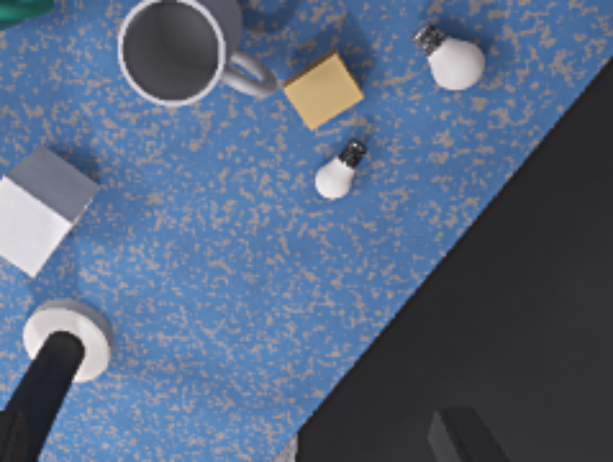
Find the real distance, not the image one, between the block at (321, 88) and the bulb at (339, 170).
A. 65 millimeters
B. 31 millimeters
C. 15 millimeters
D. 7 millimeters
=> A
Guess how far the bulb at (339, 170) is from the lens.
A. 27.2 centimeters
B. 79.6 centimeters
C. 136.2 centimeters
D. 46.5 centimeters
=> D
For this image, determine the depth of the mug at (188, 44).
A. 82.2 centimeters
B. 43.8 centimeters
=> B
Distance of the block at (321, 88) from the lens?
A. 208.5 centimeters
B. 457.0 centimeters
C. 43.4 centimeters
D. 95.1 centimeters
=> C
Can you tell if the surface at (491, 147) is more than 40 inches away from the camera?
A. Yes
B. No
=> B
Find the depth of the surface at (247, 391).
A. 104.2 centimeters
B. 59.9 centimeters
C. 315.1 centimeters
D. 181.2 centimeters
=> B
